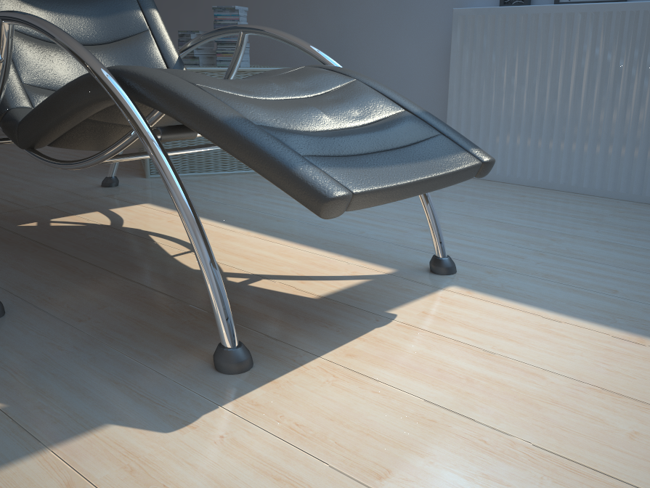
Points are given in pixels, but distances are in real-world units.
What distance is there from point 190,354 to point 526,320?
75 cm

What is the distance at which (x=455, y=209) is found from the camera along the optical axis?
251cm

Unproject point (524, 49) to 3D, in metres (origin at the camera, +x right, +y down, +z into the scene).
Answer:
(0.89, -0.87, 2.84)

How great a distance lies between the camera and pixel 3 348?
132cm

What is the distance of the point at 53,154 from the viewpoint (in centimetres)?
374

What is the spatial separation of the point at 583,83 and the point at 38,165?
8.78 ft

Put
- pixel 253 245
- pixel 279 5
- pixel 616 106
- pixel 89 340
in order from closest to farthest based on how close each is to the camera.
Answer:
pixel 89 340
pixel 253 245
pixel 616 106
pixel 279 5

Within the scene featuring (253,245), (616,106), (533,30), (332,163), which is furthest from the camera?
(533,30)

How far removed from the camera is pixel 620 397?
114 centimetres

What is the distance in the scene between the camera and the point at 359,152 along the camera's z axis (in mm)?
1346

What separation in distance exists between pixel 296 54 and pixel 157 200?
1.70 m

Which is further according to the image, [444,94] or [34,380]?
[444,94]

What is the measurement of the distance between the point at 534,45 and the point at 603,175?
2.12ft

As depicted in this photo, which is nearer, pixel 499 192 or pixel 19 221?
pixel 19 221

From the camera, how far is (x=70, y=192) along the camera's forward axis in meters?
2.76

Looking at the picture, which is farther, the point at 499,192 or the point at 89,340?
the point at 499,192

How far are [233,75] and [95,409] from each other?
1.40 metres

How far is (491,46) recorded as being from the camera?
2.95 m

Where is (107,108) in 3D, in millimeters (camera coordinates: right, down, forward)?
(-529, -329, 1574)

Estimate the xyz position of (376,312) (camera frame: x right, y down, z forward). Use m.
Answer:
(0.12, 0.16, 1.51)

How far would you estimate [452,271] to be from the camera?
1.77 m

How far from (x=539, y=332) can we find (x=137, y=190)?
76.4 inches

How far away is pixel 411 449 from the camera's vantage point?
0.99 metres
